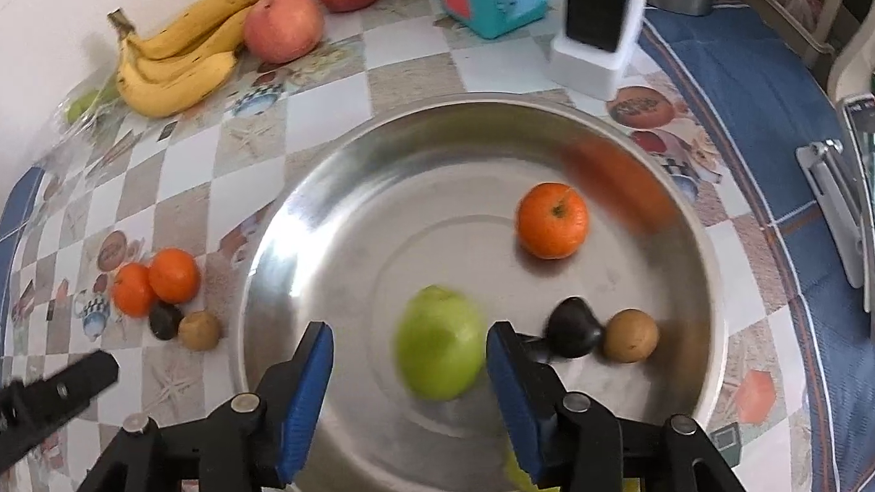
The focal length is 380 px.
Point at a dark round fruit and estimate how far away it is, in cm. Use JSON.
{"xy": [574, 332], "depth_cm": 14.6}
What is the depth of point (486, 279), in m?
0.187
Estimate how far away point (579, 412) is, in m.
0.074
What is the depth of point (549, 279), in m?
0.179
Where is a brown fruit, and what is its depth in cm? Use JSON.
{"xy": [633, 332], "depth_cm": 13.8}
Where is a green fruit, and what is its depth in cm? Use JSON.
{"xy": [440, 334], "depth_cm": 15.5}
